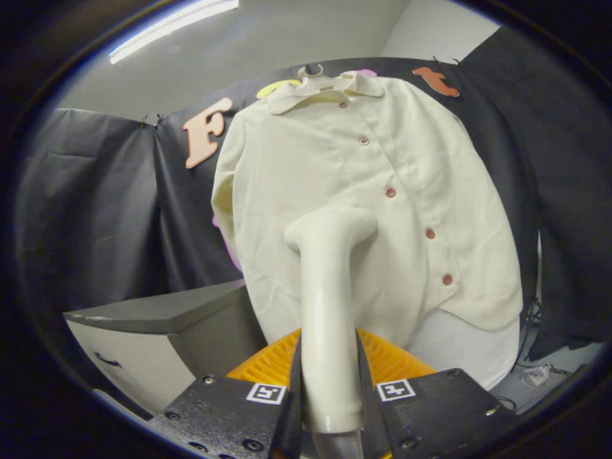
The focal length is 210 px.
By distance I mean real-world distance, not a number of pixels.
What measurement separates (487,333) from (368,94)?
505 mm

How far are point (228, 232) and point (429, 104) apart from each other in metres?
0.452

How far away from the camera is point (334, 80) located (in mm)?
346

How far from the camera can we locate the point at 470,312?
208mm

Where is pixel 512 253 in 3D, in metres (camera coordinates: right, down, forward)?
(0.299, 0.036, 0.201)

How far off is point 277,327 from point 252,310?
48 millimetres

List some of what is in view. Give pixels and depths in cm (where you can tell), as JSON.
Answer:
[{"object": "hanger", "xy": [311, 71]}, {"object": "booth wall", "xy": [105, 211]}, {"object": "steamer", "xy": [328, 303]}, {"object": "small plug", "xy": [536, 375]}, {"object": "shirt", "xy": [353, 173], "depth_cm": 28.2}]

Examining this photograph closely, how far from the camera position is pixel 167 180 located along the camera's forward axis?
0.744 metres

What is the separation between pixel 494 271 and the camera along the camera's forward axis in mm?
208

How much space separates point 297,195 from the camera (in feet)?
0.939

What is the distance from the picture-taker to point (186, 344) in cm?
14.1

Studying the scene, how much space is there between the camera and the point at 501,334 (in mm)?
186

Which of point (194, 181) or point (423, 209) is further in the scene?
point (194, 181)

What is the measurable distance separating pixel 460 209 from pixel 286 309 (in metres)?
0.289

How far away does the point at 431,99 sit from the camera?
29.9cm

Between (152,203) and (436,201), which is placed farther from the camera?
(152,203)

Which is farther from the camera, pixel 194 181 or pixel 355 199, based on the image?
pixel 194 181

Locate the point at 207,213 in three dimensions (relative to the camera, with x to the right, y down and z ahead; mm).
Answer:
(-361, -69, 726)
